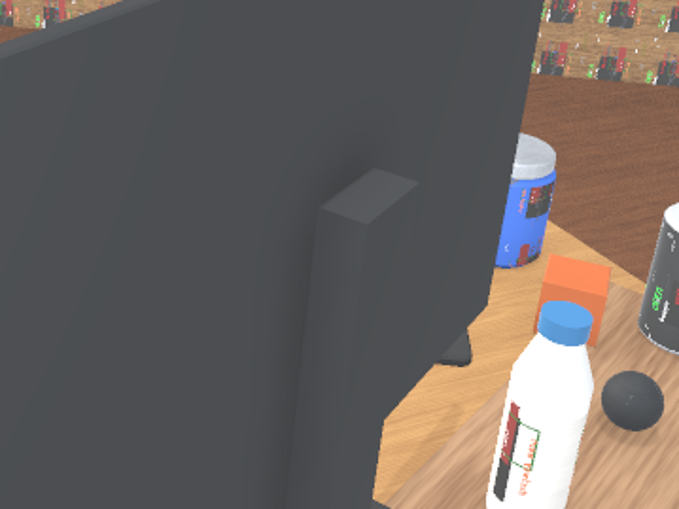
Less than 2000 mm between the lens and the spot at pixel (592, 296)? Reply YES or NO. YES.
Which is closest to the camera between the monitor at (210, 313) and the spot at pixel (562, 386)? monitor at (210, 313)
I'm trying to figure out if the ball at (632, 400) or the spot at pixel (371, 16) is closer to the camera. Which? spot at pixel (371, 16)
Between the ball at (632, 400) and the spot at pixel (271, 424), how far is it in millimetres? 380
